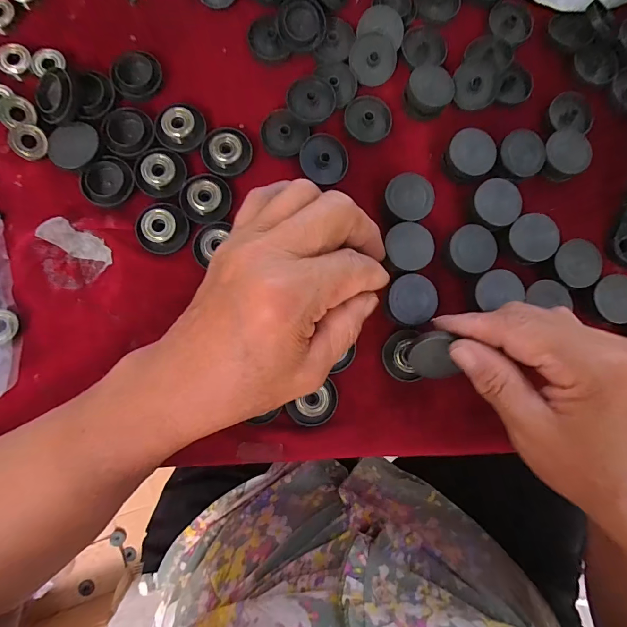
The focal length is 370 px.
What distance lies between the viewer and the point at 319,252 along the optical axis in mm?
168

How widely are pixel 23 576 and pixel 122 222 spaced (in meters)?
0.208

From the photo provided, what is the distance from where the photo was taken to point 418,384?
9.97 inches

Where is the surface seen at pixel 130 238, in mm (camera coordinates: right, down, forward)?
(-121, -49, 244)

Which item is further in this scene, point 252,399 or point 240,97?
point 240,97

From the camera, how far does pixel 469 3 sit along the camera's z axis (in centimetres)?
27.6

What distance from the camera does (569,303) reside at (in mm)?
248

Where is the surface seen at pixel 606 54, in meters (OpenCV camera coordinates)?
(0.220, -0.194, 0.278)

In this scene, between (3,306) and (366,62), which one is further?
(366,62)

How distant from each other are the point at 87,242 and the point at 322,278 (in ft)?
0.582

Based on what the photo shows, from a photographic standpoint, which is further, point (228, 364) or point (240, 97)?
point (240, 97)

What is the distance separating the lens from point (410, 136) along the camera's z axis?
266 mm

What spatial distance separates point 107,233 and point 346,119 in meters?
0.180

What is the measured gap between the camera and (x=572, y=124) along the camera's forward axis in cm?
27.2

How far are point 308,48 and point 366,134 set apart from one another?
0.241 ft

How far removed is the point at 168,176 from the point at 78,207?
2.43 inches

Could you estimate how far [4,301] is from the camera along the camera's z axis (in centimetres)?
23.2

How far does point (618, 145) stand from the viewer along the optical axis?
0.907ft

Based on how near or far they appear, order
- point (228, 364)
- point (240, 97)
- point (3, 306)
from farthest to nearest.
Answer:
point (240, 97) > point (3, 306) > point (228, 364)

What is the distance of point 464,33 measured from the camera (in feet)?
0.898

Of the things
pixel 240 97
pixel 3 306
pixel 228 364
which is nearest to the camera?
pixel 228 364

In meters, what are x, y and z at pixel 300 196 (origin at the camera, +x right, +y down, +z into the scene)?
(-0.006, -0.055, 0.174)

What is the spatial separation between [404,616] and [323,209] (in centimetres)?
23.2
